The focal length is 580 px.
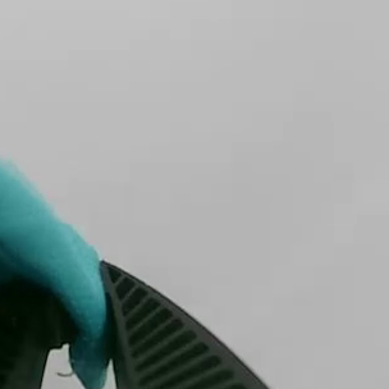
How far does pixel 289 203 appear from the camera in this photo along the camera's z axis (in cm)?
52.1

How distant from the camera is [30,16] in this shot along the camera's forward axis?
1.541ft

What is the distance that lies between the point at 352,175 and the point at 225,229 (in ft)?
0.39

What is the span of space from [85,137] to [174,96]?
0.280 ft

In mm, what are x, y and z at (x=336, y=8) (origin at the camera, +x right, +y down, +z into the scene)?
(119, -159, 504)

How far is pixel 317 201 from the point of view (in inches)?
20.63

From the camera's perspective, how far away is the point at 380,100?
0.52 metres

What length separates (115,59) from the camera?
48.5 cm

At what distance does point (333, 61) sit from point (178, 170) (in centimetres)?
16.2

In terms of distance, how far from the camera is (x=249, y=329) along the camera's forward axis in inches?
20.99

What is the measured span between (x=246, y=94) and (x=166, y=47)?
79 millimetres

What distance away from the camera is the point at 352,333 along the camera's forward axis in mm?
543

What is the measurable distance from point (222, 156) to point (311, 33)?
0.13m

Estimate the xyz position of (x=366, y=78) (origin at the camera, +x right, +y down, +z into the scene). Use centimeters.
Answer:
(14.6, -10.0, 51.4)

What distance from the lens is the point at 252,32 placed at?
19.60 inches

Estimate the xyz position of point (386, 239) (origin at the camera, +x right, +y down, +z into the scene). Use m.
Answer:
(0.167, 0.039, 0.535)

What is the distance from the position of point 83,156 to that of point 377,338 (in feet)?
1.00

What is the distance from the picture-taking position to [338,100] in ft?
1.69
